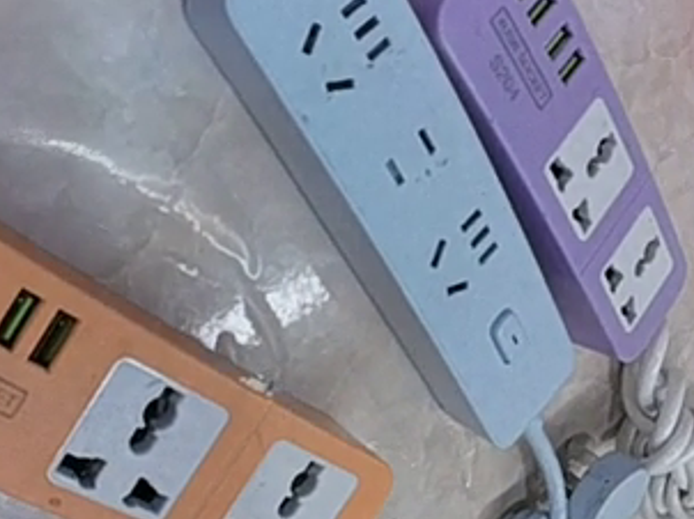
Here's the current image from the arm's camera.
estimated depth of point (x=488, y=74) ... 21 centimetres
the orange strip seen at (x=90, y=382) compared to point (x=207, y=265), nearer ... The orange strip seen at (x=90, y=382)
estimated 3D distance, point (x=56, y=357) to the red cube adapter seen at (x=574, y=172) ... Not in this picture
